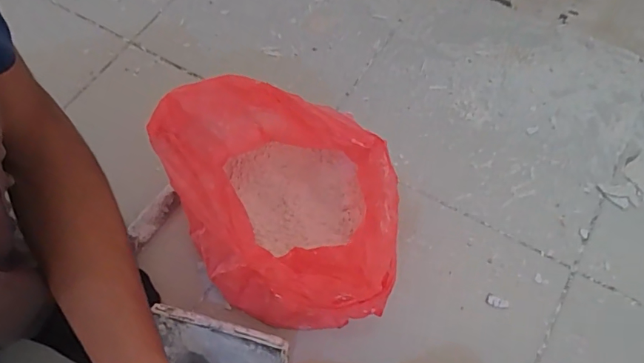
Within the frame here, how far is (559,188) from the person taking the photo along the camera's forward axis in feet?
1.58

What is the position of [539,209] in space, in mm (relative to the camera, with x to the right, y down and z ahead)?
(229, 29, 473)

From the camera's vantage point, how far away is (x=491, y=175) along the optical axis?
0.49 meters

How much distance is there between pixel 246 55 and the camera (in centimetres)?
59.3

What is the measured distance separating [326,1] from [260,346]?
1.514 ft

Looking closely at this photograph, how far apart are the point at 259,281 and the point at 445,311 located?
0.18m

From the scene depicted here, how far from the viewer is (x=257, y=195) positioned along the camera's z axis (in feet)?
1.53

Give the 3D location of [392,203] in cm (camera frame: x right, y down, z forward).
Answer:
(5.9, 1.8, 37.3)

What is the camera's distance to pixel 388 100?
0.54m

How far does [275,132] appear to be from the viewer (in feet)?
1.37

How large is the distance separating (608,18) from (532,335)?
387mm

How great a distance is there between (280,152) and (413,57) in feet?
0.70

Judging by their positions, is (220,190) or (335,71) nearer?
(220,190)

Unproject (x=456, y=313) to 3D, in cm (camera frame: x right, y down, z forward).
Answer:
(13.0, 12.7, 43.5)

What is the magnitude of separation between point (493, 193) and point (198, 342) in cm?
33.0

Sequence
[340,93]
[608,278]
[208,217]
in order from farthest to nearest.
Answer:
[340,93], [608,278], [208,217]

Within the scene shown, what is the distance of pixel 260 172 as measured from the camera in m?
0.47

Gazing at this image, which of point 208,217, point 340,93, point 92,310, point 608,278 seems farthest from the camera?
point 340,93

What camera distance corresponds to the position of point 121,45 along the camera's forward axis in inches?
24.14

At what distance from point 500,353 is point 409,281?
0.338 ft

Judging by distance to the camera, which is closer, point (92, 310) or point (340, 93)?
point (92, 310)

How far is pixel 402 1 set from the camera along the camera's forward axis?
2.008 ft

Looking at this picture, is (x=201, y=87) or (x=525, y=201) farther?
(x=525, y=201)
